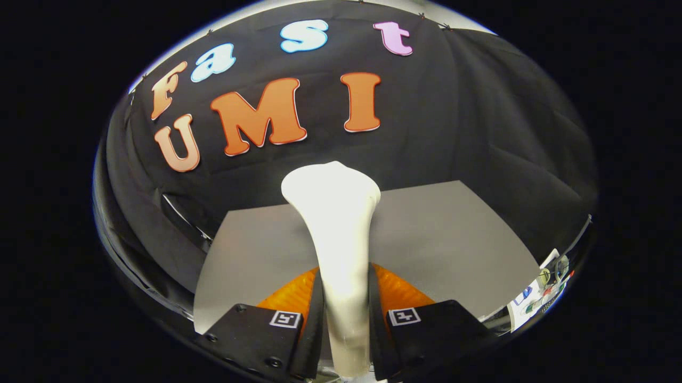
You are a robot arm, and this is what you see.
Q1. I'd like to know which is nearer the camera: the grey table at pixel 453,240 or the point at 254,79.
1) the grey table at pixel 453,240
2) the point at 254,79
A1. 1) the grey table at pixel 453,240

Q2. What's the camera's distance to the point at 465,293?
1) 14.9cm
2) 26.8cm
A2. 1) 14.9cm

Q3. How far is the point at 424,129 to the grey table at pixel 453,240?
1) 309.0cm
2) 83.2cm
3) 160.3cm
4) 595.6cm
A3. 2) 83.2cm

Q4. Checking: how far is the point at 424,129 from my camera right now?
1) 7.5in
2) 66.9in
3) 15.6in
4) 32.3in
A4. 4) 32.3in

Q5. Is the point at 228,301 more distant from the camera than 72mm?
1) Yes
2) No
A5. 1) Yes

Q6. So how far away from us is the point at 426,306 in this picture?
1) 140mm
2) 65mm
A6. 2) 65mm

